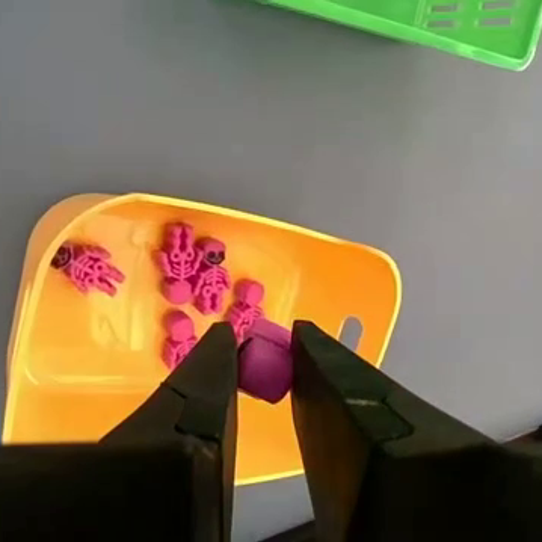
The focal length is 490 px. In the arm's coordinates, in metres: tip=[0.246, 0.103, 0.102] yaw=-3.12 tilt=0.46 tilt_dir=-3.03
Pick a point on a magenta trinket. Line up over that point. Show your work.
Magenta trinket: pixel (263, 364)
Spot straight below the gripper: (125, 242)
Error right in the image ≈ -0.006 m, after correcting for the viewing angle (in raw pixels, the point is right of the landing spot)
Error up in the image ≈ 0.004 m
Image right, in the arm's axes = (cos(yaw), sin(yaw)) = (cos(-3.12), sin(-3.12)) = (-1.000, -0.022)
Image up, in the arm's axes = (-sin(yaw), cos(yaw)) = (0.022, -1.000)
Move = error right × image right + error up × image up = -0.006 × (-1.000, -0.022) + 0.004 × (0.022, -1.000) = (0.006, -0.004) m
Goal = tip + move = (0.246, 0.103) + (0.006, -0.004) = (0.252, 0.099) m
Distance to move = √(0.006² + (-0.004)²) = 0.007 m
Lined up to begin with (within 0.02 m)? 0.007 < 0.02, so yes
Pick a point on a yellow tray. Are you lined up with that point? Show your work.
Yellow tray: pixel (61, 378)
Spot straight below the gripper: (125, 242)
Error right in the image ≈ -0.031 m
Error up in the image ≈ -0.055 m
Image right, in the arm's axes = (cos(yaw), sin(yaw)) = (cos(-3.12), sin(-3.12)) = (-1.000, -0.022)
Image up, in the arm's axes = (-sin(yaw), cos(yaw)) = (0.022, -1.000)
Move = error right × image right + error up × image up = -0.031 × (-1.000, -0.022) + (-0.055) × (0.022, -1.000) = (0.030, 0.056) m
Goal = tip + move = (0.246, 0.103) + (0.030, 0.056) = (0.276, 0.159) m
Distance to move = √(0.030² + 0.056²) = 0.064 m
Lined up (within 0.02 m)? 0.064 ≥ 0.02, so no
